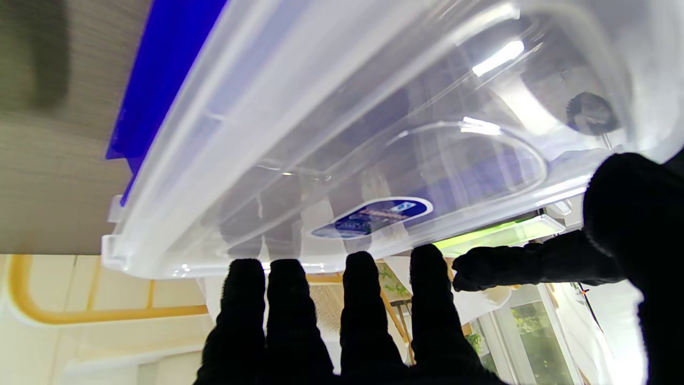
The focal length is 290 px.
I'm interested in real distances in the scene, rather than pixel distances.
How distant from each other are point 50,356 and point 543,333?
3.185ft

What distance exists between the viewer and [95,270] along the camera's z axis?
0.978 feet

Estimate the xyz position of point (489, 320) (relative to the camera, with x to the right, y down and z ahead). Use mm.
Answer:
(395, 368, 821)

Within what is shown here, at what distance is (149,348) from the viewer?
307 millimetres

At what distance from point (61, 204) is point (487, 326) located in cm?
91.8

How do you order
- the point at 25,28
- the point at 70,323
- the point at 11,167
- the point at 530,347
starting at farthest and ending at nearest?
1. the point at 530,347
2. the point at 70,323
3. the point at 11,167
4. the point at 25,28

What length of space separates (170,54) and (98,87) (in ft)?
0.161

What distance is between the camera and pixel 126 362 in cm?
29.5

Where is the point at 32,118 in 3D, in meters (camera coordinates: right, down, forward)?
(-0.143, -0.032, 0.129)

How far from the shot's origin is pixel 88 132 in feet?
0.469

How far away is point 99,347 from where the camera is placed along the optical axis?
0.929 feet

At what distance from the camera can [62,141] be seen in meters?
0.145

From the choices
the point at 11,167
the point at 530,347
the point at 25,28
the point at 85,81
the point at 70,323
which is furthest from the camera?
the point at 530,347

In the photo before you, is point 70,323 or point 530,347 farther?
point 530,347

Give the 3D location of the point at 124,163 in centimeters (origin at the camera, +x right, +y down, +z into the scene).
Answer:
(-13.2, -1.5, 17.0)

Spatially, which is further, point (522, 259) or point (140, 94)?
point (522, 259)

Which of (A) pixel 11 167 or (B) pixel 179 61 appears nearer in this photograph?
(B) pixel 179 61

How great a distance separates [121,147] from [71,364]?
283 millimetres

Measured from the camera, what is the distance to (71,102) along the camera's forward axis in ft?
0.410

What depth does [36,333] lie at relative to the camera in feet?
0.846

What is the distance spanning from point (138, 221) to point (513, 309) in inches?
38.59

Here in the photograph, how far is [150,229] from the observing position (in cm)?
9.9

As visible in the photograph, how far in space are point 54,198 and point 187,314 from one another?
20.8 cm
